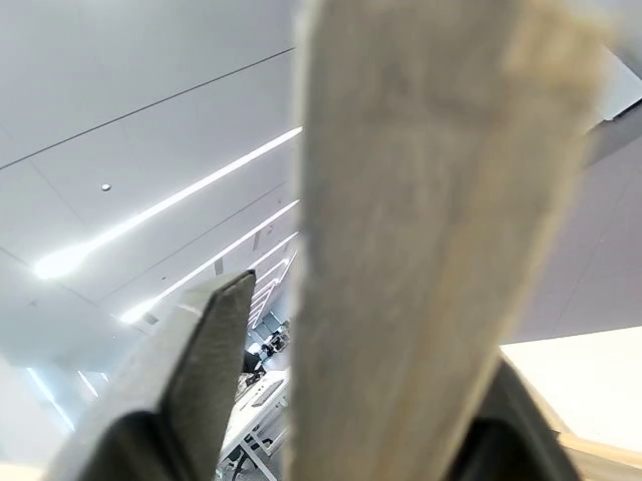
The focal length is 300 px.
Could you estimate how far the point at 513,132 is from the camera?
1.85 inches

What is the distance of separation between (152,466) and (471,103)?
8.5cm

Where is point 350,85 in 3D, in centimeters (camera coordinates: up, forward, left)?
(2.8, 5.0, -0.5)

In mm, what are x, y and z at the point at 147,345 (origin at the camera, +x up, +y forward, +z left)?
(-18, 63, 35)

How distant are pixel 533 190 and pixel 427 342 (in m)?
0.030

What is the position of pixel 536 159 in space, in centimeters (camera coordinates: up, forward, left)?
(1.5, 4.8, -3.4)

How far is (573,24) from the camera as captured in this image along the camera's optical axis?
4.4 centimetres

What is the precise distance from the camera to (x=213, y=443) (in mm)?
70

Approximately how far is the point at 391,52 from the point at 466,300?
0.043m

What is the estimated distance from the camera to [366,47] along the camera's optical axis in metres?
0.048

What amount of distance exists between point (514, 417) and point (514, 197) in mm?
40

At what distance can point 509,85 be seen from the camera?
45 mm

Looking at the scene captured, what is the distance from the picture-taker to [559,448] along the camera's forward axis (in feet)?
0.174

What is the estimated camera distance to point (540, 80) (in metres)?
0.045

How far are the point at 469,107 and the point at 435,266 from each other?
2.5cm

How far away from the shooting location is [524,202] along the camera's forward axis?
1.92 inches

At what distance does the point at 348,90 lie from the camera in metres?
0.050
